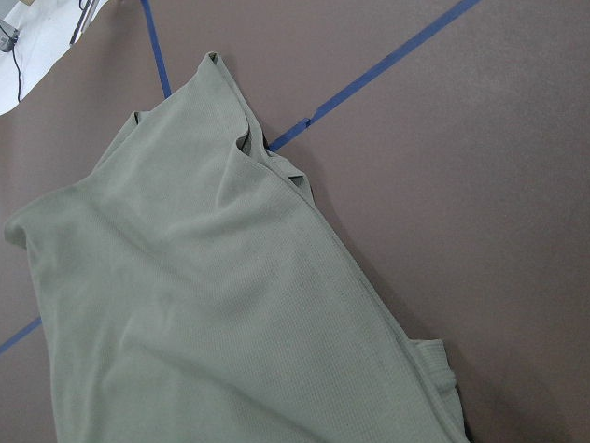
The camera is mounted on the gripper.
Q: Any idea how far point (434, 389) is from point (277, 389) (millimeters)? Just the number.
A: 105
Q: What's the spatial distance between point (571, 139) and point (191, 173) (millimeters)? Just the number.
A: 300
Q: What's the distance between point (85, 32) and point (456, 417) (millimeters)? Just the number.
A: 687
Q: Find which of point (277, 389) and point (313, 17) lies farther from the camera.
A: point (313, 17)
